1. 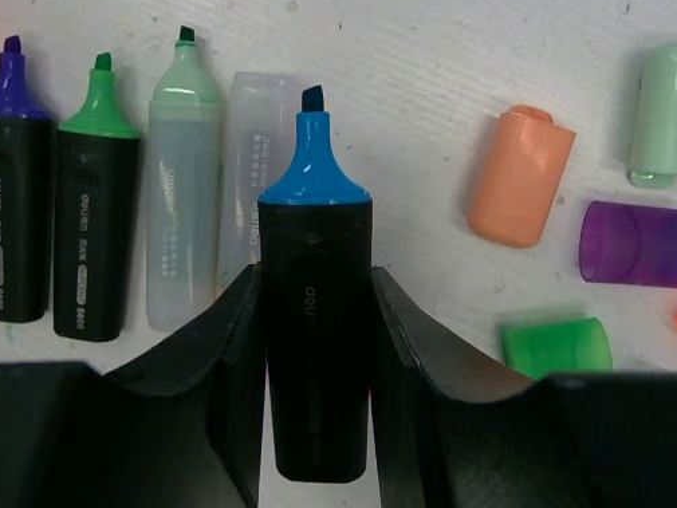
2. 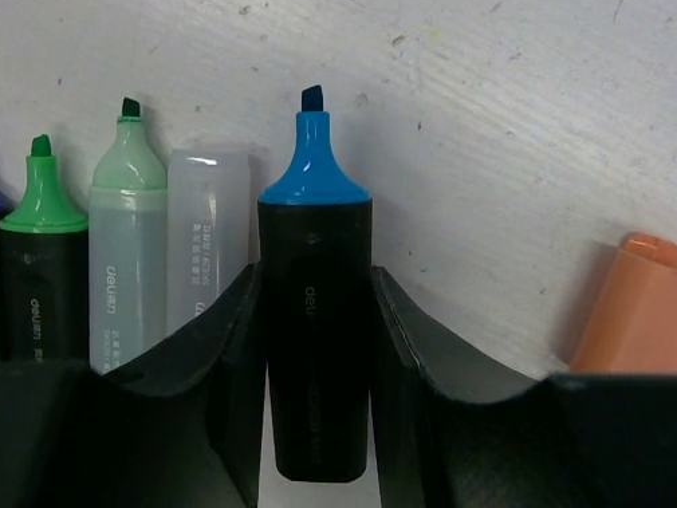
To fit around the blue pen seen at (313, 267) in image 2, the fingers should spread 1.1 inches.
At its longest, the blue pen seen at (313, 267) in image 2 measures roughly 3.9 inches.
